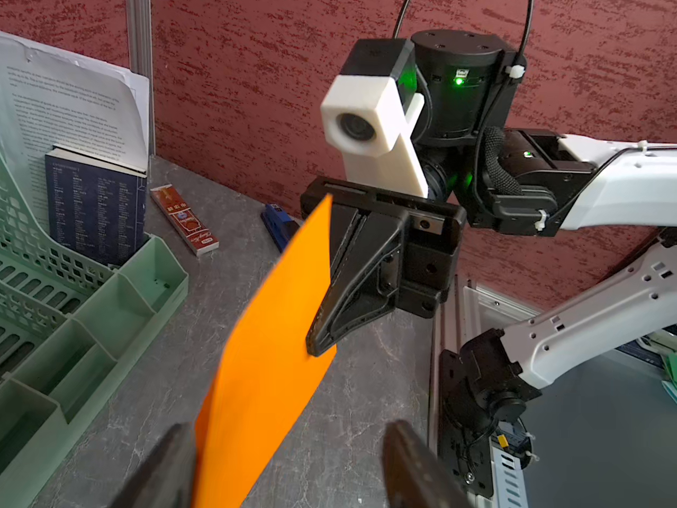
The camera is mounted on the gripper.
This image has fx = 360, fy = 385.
Okay, pixel (200,6) versus pixel (513,418): which one's closer to the camera? -> pixel (513,418)
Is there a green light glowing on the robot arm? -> Yes, green lights are glowing on the arm near its wrist.
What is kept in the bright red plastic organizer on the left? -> The organizer is pale green, not red; it holds a book and papers.
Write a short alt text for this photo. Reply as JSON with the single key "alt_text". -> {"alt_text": "A black and white robot arm gripping an orange sheet above a grey desk, with a green organizer to the left"}
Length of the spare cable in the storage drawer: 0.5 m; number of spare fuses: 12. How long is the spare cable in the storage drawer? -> The spare cable in the storage drawer is 0.5 m long.
in the picture how much farther away pixel (48,251) is than the paper at (269,362)
Report lengths in meters. No need to be exact. -> 0.32
